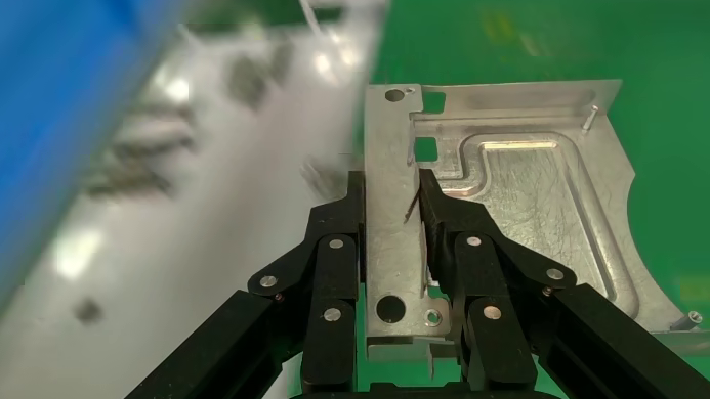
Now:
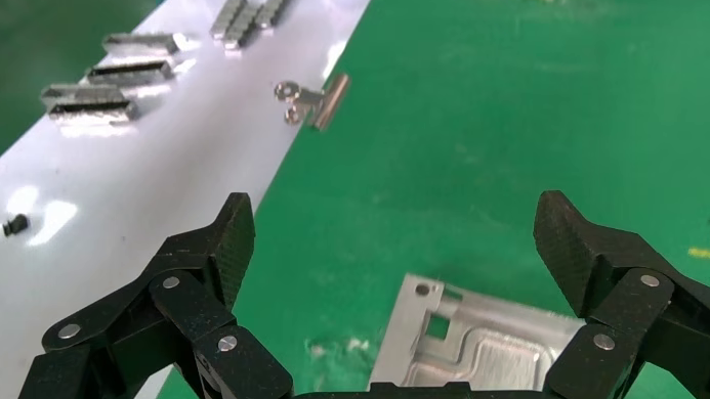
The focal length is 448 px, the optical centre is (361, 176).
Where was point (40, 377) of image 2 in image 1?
on the gripper
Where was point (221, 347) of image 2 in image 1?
on the gripper
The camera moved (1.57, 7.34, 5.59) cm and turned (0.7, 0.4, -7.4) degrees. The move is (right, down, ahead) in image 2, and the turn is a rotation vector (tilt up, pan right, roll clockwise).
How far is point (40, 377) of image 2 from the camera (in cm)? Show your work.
In image 1: it moves with the camera, so can't triangulate
Depth by eye ≈ 8.1 cm
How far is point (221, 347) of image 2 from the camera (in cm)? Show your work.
In image 1: it moves with the camera, so can't triangulate
Depth by eye ≈ 8.6 cm
